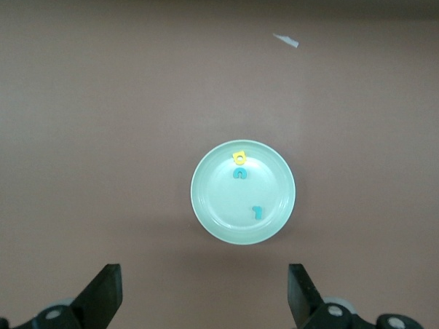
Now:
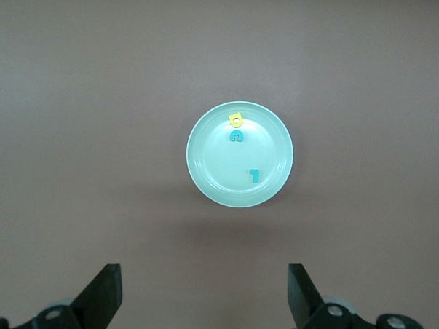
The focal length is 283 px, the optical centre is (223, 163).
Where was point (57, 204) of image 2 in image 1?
[59, 237]
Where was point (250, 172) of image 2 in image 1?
[253, 208]
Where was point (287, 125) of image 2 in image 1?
[289, 163]
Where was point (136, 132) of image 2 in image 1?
[142, 167]
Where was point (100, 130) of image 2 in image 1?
[107, 165]
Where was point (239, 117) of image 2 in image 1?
[242, 155]
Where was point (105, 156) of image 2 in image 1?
[110, 191]
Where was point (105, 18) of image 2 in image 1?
[118, 61]
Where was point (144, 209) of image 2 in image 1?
[146, 244]
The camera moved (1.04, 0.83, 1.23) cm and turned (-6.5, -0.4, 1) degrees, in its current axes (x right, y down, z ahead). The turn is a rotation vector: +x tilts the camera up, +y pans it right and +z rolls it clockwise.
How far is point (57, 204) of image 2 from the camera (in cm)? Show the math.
Match in image 1: (59, 237)
Lens distortion: small
Without the rotation = (59, 237) rotated by (6.5, 0.4, -1) degrees = (66, 206)
Shift in x = 66 - 57 = 9 px, too small to triangulate
Depth ~ 57.7 cm
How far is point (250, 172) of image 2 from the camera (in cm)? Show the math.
Match in image 1: (253, 208)
Lens distortion: small
Without the rotation = (253, 208) rotated by (6.5, 0.4, -1) degrees = (255, 175)
Shift in x = 255 - 250 = 5 px, too small to triangulate
Depth ~ 54.2 cm
